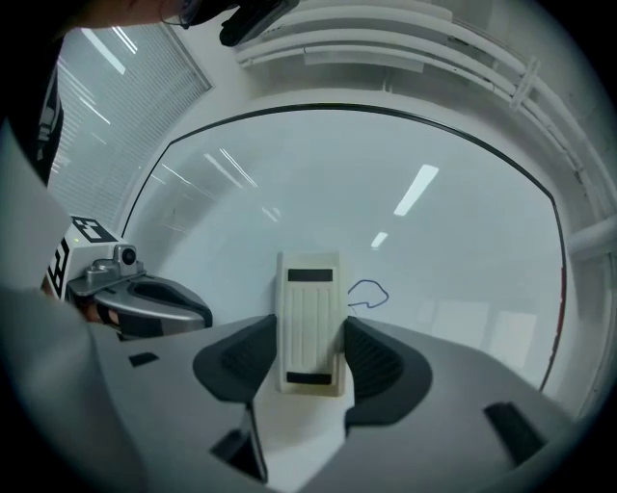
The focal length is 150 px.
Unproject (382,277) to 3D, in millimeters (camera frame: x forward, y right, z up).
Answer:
(128, 69, -31)

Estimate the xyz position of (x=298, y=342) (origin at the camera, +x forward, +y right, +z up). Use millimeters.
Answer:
(94, -8, -70)

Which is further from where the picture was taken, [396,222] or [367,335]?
[396,222]

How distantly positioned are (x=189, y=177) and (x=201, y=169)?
0.038 m

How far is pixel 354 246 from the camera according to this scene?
5.56 inches

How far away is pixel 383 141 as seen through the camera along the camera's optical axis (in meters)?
0.166

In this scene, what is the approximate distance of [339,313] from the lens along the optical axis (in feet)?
0.316

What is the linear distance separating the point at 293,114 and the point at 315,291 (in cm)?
31.0

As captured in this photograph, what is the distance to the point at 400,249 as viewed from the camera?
130 millimetres

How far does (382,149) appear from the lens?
162 millimetres

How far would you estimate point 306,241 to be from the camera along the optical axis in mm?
153

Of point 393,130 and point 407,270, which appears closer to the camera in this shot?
point 407,270

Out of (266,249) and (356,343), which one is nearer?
(356,343)

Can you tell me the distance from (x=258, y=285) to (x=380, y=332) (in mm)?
127

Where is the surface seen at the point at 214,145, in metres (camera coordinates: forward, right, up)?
(0.257, -0.214, 0.224)

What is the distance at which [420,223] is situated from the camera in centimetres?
13.1

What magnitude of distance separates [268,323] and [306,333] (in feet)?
0.094

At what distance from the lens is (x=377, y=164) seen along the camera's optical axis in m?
0.158

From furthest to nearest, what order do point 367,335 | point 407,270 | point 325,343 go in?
point 407,270 > point 325,343 > point 367,335

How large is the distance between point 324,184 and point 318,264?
0.107 m

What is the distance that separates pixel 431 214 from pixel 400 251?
6.0cm

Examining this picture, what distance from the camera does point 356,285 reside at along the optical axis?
0.432 ft

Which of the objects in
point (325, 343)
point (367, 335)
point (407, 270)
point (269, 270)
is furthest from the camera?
point (269, 270)
